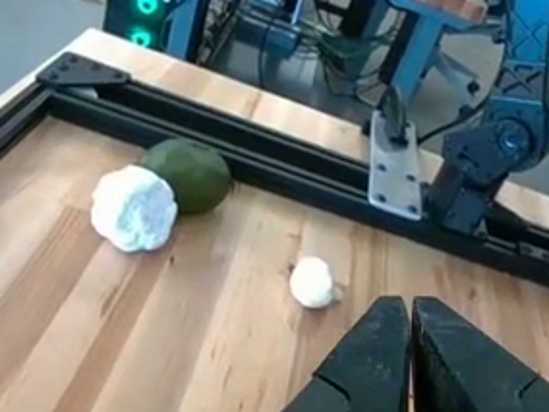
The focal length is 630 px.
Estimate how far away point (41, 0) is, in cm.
262.3
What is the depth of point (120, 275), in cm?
41.5
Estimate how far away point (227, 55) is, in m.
2.44
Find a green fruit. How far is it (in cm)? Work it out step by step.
Pixel: (182, 159)
Endpoints: (164, 142), (217, 204)
Span in the image = √((217 - 164)² + (204 - 142)²) = 82 px
Real span ≈ 6.0 cm
Depth = focal length · real span / span in the image = 630 · 6.0 / 82 = 46.1 cm
